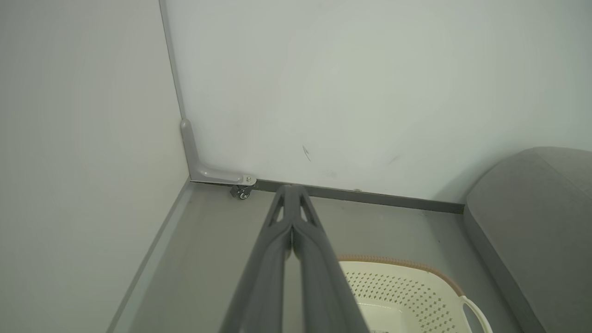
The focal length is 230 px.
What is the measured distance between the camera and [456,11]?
43.2cm

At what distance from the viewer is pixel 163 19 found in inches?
17.97

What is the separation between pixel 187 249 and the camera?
58.0 cm

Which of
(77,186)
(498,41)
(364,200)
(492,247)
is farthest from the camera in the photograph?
(364,200)

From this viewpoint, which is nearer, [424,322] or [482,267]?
[424,322]

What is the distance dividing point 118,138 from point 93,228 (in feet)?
0.502

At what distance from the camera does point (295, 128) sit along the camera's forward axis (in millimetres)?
626

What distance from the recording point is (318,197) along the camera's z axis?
784mm

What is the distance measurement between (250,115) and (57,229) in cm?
44.9

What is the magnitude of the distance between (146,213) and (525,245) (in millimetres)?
855

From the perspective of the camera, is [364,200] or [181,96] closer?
[181,96]

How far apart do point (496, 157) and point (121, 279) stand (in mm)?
985

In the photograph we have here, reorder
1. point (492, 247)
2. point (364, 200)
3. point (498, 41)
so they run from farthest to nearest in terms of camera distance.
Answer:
point (364, 200)
point (492, 247)
point (498, 41)

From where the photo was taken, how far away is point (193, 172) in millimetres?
667

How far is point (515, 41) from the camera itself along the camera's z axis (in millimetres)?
452

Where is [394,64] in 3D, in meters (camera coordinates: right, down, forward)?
(0.222, -0.259, 0.507)

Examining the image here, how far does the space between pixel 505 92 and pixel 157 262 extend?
94.5 centimetres

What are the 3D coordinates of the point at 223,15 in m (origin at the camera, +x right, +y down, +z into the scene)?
(-0.158, -0.346, 0.463)

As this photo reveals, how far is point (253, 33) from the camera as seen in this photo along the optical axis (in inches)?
18.99

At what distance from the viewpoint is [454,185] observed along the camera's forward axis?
72.5 centimetres

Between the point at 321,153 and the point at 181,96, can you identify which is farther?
the point at 321,153

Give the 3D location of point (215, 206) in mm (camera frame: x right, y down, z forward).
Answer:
(-254, 92, 696)

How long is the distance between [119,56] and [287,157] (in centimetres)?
45.3
